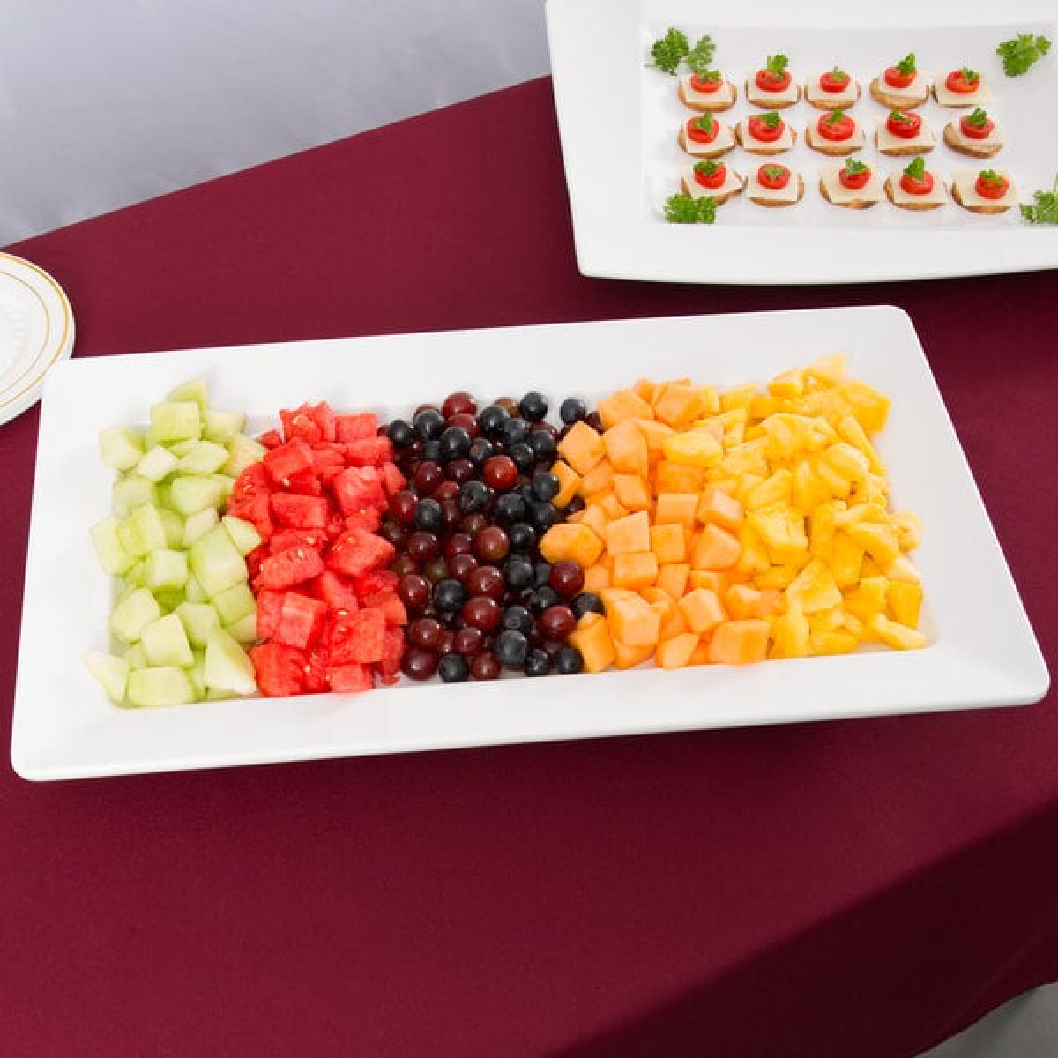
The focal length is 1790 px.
Question: Which lies at a shorter distance from the camera: the honeydew melon cube located at column 217, row 561 or the crostini located at column 850, row 186?
Answer: The honeydew melon cube.

Question: Need to know if the toasted bread round located at column 711, row 194 is further from the camera than the white serving platter located at column 505, row 709.
Answer: Yes.

Question: Depth reading at pixel column 395, row 381? Report lengths in centimetres.
Answer: About 109 cm.

Question: I want to know how far the crostini located at column 850, row 186 is from the white serving platter located at column 505, row 709. Report lengths in centimetres.
Answer: About 51 cm.

Question: Is the cantaloupe cube located at column 739, row 642 more than 40 cm from where the picture was taken?
Answer: Yes.

Question: depth of pixel column 471, row 528
Report lengths in centimetres.
Answer: About 102 cm.

